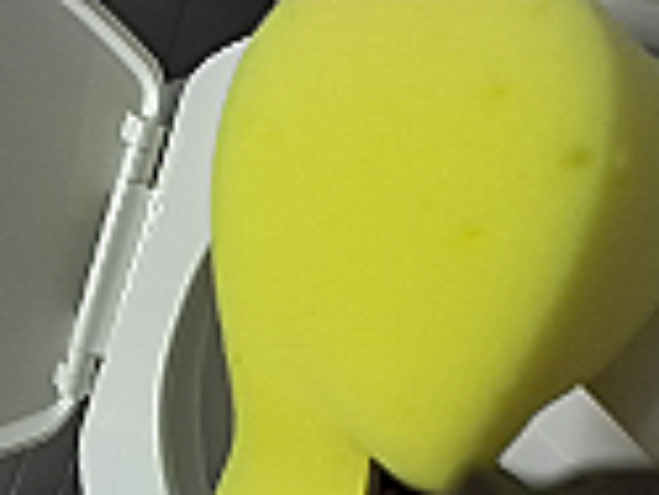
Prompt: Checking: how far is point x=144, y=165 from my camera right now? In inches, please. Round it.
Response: ~12 in

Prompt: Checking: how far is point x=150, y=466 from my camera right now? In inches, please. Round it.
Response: ~11 in

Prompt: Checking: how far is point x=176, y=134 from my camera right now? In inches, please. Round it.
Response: ~12 in

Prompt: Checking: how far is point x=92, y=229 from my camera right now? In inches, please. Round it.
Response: ~13 in

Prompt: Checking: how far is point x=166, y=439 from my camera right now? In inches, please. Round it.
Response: ~12 in

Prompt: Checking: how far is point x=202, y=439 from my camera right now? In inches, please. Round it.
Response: ~12 in

